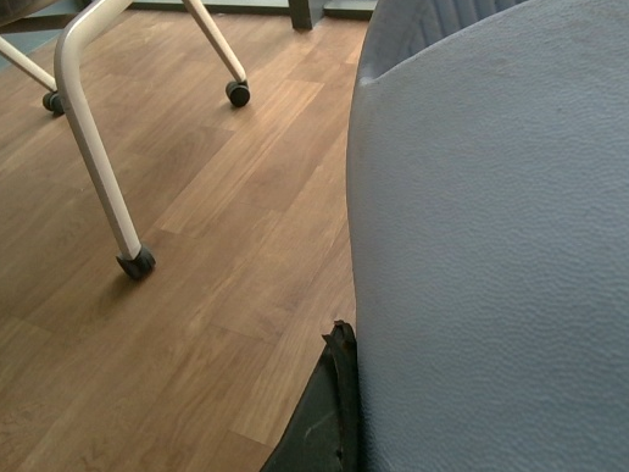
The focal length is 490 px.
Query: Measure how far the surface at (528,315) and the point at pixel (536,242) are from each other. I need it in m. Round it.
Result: My estimate is 0.01 metres.
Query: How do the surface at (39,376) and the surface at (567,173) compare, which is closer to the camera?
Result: Going with the surface at (567,173).
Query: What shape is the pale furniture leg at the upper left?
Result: It is a tube that bends in a rounded curve near the top and then runs straight down to a caster.
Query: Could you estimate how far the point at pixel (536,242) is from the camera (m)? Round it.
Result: About 0.06 metres.
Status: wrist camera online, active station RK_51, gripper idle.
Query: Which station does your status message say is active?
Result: RK_51
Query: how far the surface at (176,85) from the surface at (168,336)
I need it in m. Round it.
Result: Approximately 0.79 metres.
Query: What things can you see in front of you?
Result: I can see a wood-look floor, pale furniture legs on casters, a large grey-blue textured surface, and a dark pointed piece at the bottom edge.
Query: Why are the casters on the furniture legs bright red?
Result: They aren't red; they're black.
